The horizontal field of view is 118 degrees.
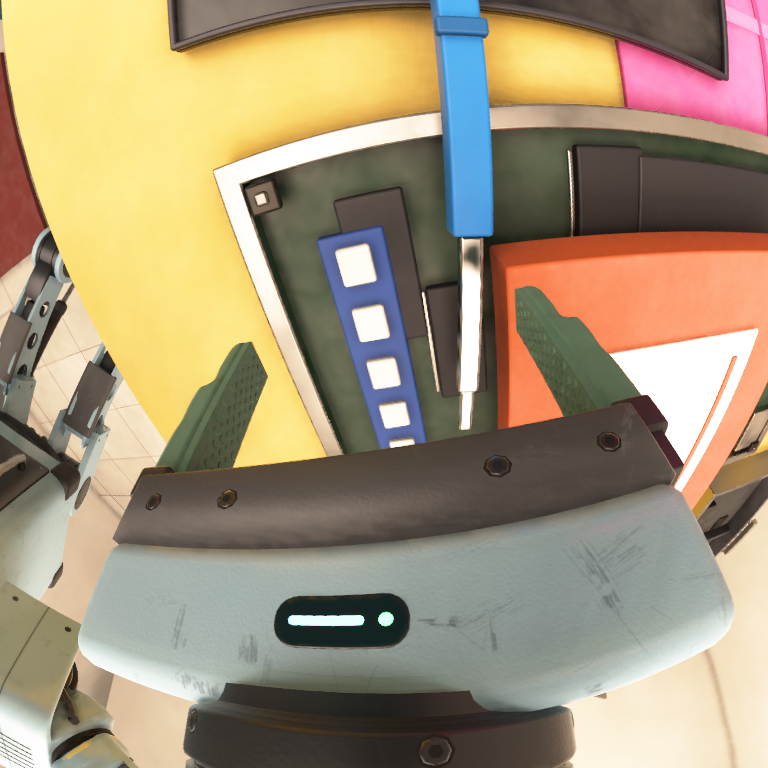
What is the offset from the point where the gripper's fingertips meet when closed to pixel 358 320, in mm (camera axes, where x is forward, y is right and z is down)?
(79, -15, -19)

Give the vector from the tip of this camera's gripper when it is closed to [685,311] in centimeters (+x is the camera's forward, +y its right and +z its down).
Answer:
(1.9, 18.2, -2.3)

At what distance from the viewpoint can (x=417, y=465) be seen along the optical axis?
0.06 meters

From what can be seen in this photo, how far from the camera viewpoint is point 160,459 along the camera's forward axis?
3.94 inches

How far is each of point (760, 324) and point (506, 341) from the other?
20.9 cm

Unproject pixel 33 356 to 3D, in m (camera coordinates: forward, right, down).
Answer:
(0.510, -0.701, -0.055)

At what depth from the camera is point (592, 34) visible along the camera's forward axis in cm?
13.0

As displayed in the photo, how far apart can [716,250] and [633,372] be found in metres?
0.09

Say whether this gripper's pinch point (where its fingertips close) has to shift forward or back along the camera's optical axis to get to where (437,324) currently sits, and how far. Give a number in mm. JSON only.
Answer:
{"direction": "forward", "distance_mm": 86}

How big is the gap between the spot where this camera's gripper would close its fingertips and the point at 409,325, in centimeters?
9.3

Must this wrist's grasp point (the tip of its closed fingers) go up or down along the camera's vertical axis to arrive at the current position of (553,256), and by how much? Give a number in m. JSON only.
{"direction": "up", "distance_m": 0.042}

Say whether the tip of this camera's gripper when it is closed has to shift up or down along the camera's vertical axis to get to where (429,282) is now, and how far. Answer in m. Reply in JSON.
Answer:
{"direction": "up", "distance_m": 0.043}

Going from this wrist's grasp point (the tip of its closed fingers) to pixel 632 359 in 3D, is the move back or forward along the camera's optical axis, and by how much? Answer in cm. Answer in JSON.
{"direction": "forward", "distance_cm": 3.9}

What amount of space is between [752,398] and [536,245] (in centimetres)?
26.2

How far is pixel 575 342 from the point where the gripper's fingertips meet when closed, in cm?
7.7

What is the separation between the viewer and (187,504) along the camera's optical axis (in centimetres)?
6.6

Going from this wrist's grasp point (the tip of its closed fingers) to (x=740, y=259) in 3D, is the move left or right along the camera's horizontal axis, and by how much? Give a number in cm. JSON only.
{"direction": "right", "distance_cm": 21.7}

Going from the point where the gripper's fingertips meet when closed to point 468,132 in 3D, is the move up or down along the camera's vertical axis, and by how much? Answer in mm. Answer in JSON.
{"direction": "up", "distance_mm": 92}

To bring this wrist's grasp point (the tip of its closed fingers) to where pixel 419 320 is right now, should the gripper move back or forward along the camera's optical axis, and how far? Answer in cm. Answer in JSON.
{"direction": "forward", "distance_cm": 8.7}

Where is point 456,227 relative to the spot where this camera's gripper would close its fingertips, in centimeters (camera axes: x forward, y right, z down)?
(1.0, 3.4, -5.2)
